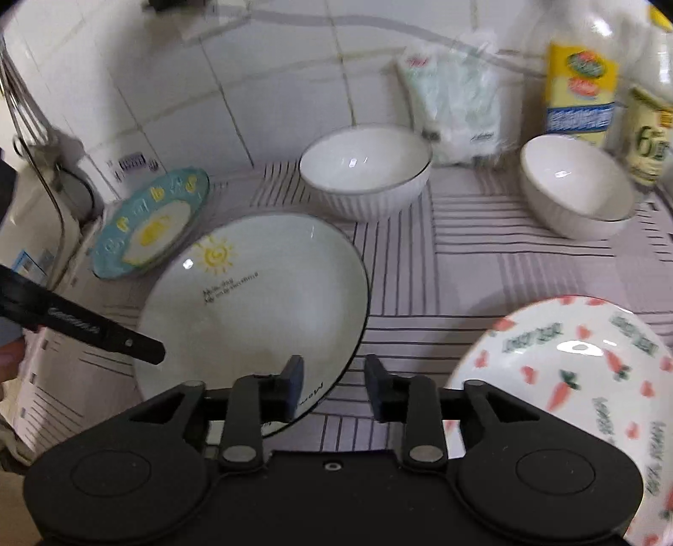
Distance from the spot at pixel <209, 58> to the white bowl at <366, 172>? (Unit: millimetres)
231 millimetres
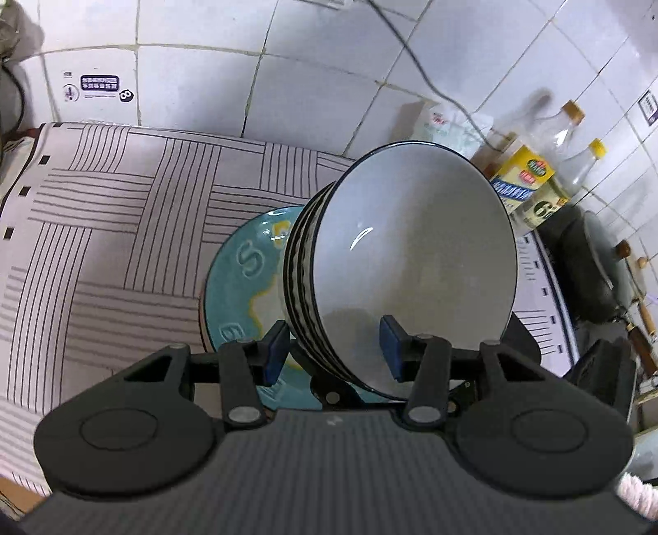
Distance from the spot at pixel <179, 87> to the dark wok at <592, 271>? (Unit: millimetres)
720 millimetres
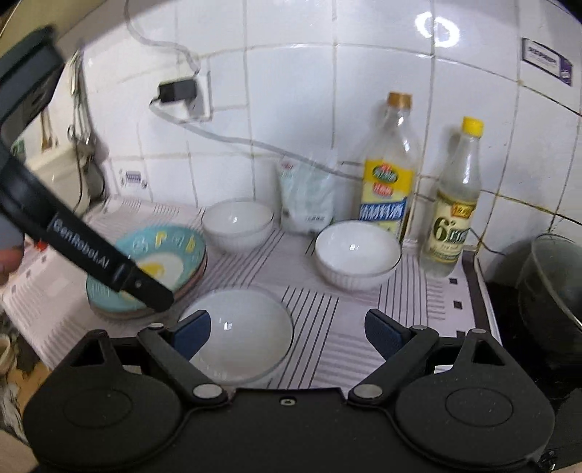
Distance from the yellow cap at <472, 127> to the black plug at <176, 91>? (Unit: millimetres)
443 millimetres
